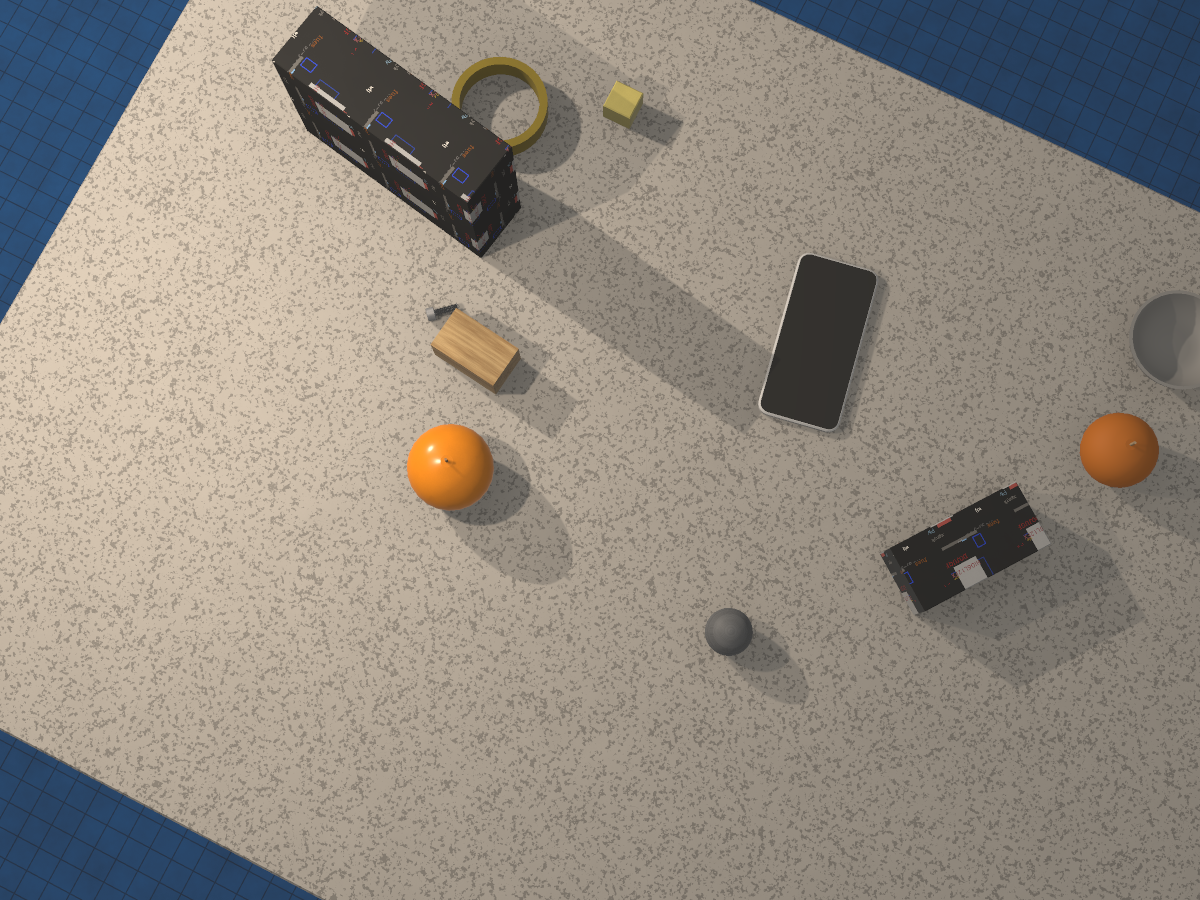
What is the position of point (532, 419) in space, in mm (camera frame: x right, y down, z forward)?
(-63, -28, 1420)

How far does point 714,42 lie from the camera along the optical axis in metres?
1.481

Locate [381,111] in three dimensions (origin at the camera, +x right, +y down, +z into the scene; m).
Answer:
(-0.185, -0.287, 1.295)

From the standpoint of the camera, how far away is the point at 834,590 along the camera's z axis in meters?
1.395

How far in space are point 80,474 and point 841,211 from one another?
0.753 m

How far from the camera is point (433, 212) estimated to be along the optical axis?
4.613 ft

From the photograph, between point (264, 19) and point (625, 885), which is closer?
point (625, 885)

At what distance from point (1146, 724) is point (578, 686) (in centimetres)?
51.3

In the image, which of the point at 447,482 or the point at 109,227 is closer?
the point at 447,482

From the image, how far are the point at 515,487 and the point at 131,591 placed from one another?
1.188 ft

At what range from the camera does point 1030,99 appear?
2.399m

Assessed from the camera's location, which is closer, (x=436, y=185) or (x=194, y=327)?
(x=436, y=185)

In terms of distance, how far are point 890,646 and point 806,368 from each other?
266 mm

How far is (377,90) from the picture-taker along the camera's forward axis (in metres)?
1.298

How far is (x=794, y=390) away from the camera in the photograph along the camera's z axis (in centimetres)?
141.7

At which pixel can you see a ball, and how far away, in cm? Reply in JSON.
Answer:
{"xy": [728, 631], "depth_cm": 134.6}

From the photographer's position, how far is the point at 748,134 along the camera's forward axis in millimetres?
1466

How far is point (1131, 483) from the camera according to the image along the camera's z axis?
1.371 metres
